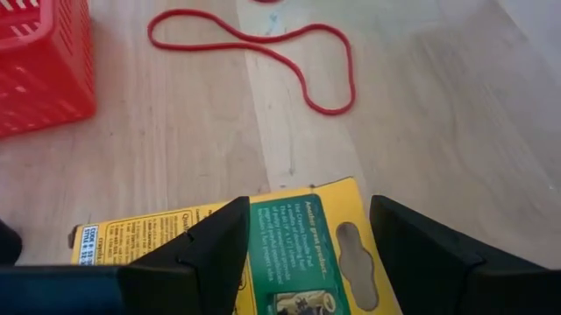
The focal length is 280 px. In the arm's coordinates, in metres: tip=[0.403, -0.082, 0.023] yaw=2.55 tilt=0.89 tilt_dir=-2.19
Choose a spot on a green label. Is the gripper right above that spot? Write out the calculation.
Green label: at (289, 241)
Going straight down, the gripper lands at: (305, 216)
Gap right in the image ≈ -0.006 m
Gap up in the image ≈ -0.010 m
Image right, in the arm's axes = (cos(yaw), sin(yaw)) = (cos(2.55), sin(2.55)) = (-0.830, 0.558)
Image up, in the arm's axes = (-sin(yaw), cos(yaw)) = (-0.558, -0.830)
Move = gap right * image right + gap up * image up = -0.006 * (-0.830, 0.558) + (-0.010) * (-0.558, -0.830) = (0.011, 0.005) m
New position = tip + move = (0.403, -0.082) + (0.011, 0.005) = (0.414, -0.077) m
Length of the move = sqrt(0.011^2 + 0.005^2) = 0.012 m
Lined up (within 0.02 m)? 0.012 < 0.02, so yes
